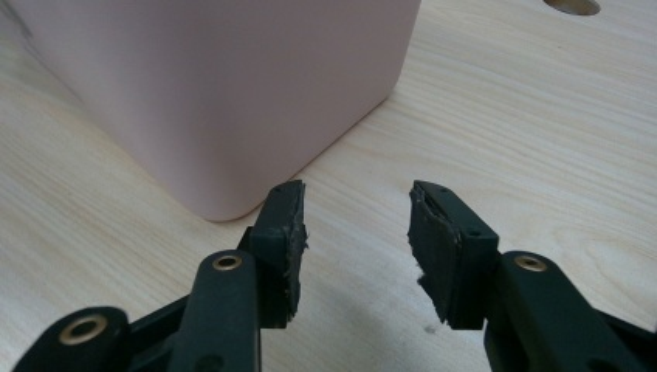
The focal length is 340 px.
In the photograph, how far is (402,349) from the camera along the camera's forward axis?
124mm

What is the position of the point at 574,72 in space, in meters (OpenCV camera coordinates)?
(0.173, -0.080, 0.235)

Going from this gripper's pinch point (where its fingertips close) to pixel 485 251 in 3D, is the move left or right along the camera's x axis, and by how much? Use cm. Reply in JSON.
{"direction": "right", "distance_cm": 2.5}

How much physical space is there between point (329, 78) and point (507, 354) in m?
0.117

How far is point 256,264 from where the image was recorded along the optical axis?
0.234 feet

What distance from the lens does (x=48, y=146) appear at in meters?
0.166

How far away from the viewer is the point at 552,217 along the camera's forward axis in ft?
0.530

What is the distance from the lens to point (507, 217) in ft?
0.525

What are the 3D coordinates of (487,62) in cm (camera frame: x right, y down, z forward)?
(11.2, -8.6, 23.5)

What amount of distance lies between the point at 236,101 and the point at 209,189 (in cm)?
4.0

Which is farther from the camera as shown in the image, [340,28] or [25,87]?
[25,87]

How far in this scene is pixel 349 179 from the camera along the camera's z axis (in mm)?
169

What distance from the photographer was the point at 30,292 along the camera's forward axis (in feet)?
0.418

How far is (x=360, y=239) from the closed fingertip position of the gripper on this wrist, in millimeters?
41

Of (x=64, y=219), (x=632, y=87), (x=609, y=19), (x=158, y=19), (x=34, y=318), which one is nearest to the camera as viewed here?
(x=158, y=19)

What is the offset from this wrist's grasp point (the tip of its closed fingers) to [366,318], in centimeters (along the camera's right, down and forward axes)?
(0.6, 4.5, 1.7)

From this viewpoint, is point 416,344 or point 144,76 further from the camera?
point 416,344

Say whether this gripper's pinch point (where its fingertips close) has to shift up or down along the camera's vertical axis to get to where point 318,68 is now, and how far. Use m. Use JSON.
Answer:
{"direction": "up", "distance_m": 0.053}

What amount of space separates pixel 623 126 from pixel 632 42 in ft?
0.369

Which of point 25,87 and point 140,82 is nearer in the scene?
point 140,82

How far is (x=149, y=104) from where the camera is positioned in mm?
103

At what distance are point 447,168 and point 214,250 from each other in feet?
0.397

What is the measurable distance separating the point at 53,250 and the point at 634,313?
0.239 m

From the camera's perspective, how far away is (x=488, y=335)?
7.3 cm

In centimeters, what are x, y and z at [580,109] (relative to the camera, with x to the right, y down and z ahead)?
(16.0, -4.8, 21.1)

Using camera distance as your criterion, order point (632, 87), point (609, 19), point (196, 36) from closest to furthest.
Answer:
point (196, 36)
point (632, 87)
point (609, 19)

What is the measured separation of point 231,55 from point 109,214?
0.100 meters
